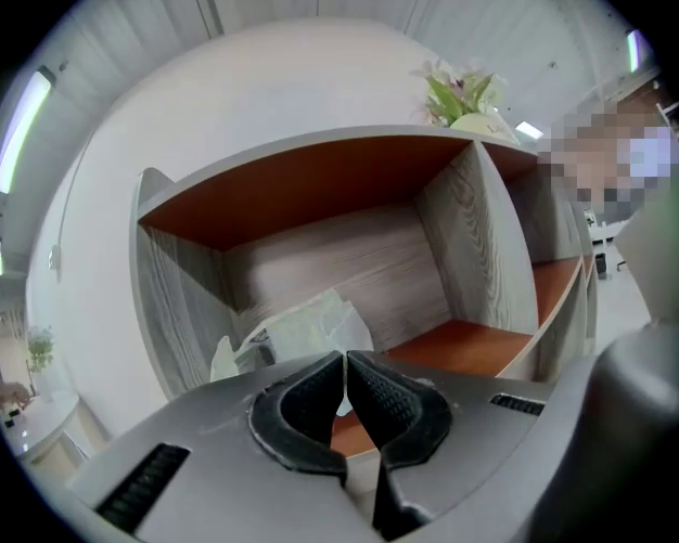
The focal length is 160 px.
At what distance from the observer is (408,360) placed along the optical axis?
171 millimetres

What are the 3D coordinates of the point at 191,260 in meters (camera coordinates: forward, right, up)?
(0.133, -0.151, 0.011)

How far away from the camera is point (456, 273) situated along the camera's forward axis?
200 mm

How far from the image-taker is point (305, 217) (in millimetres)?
195

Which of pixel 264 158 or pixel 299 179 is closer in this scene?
pixel 264 158

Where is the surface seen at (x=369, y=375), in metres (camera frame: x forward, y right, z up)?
(0.080, 0.016, -0.057)

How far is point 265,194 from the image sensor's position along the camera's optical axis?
0.403 ft

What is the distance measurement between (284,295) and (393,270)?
152 millimetres

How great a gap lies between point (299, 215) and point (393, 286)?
0.155 m

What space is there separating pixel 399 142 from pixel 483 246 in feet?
0.459

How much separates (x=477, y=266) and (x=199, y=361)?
29.9 centimetres

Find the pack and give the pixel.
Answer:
(298,325)

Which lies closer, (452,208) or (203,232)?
(203,232)

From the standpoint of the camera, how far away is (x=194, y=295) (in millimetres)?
127

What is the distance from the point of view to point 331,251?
0.219 metres

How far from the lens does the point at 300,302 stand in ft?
0.681

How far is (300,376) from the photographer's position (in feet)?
0.230

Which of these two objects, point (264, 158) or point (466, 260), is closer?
point (264, 158)
